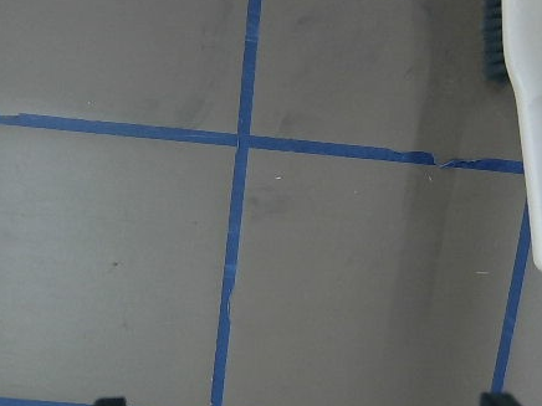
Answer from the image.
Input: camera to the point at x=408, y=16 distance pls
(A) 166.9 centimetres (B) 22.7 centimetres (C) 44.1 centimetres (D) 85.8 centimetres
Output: (C) 44.1 centimetres
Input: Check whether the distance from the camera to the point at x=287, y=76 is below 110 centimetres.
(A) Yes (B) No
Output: (A) Yes
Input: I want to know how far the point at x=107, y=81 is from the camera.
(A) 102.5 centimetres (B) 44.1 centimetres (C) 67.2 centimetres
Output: (B) 44.1 centimetres
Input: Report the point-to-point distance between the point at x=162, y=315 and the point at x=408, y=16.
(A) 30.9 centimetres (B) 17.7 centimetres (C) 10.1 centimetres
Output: (A) 30.9 centimetres
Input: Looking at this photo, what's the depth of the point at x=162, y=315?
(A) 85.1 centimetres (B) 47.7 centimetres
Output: (B) 47.7 centimetres
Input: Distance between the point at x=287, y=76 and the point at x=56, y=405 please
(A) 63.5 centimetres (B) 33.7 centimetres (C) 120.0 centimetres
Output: (B) 33.7 centimetres
